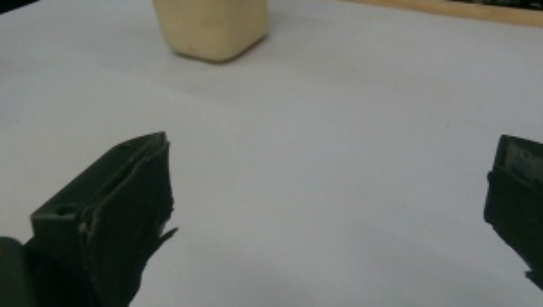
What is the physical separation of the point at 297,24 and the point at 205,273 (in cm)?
29.5

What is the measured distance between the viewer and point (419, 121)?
0.842 feet

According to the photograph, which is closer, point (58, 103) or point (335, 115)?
point (335, 115)

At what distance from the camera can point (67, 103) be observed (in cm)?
32.8

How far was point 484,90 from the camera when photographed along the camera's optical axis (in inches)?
10.79

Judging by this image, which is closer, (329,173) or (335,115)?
(329,173)

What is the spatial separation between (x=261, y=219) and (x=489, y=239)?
11.2 cm

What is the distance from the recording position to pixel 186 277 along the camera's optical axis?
0.189 meters

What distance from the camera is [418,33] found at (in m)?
0.357

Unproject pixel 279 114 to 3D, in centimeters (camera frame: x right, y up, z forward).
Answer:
(0.6, 2.9, 28.1)

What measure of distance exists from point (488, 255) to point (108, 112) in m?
0.274

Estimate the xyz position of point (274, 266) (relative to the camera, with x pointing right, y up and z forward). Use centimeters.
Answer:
(0.2, -5.3, 18.7)

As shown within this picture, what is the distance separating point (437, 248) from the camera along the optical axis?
18.3 centimetres

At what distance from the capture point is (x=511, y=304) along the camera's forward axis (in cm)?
15.9

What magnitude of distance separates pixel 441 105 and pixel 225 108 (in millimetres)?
156

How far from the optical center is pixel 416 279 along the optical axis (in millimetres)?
173

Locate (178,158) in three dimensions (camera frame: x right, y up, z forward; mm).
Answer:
(-59, -3, 256)

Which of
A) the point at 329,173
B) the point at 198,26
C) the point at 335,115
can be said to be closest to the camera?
the point at 329,173

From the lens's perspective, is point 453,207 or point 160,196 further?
point 453,207

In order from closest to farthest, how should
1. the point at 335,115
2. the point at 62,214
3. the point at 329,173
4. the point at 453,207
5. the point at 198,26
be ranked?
the point at 62,214, the point at 453,207, the point at 329,173, the point at 335,115, the point at 198,26

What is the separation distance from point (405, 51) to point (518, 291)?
226 millimetres

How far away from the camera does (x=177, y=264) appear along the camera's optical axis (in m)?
0.194

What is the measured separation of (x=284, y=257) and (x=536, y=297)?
10.9cm
